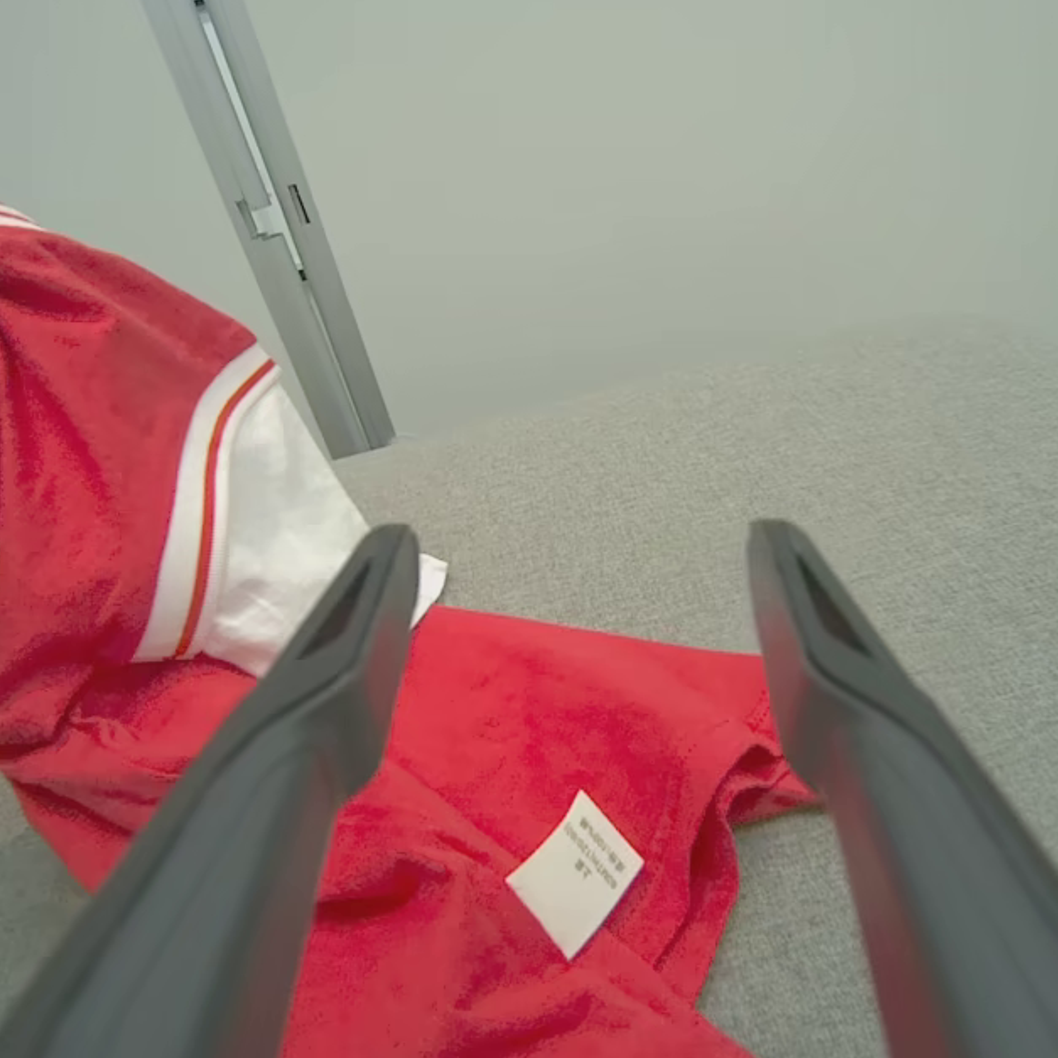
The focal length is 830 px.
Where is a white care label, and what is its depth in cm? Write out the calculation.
Position in the image: (579, 869)
Edges: (539, 920), (615, 827)
Size in the image = sqrt((615 - 539)**2 + (920 - 827)**2) = 120 px
True size ~ 3.2 cm
Depth = focal length * true size / size in the image = 830 * 3.2 / 120 = 22.1 cm
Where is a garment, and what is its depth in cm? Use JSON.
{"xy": [107, 507], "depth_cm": 25.1}
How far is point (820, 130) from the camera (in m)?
0.762
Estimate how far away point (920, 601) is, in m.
0.298
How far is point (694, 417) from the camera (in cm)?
46.6
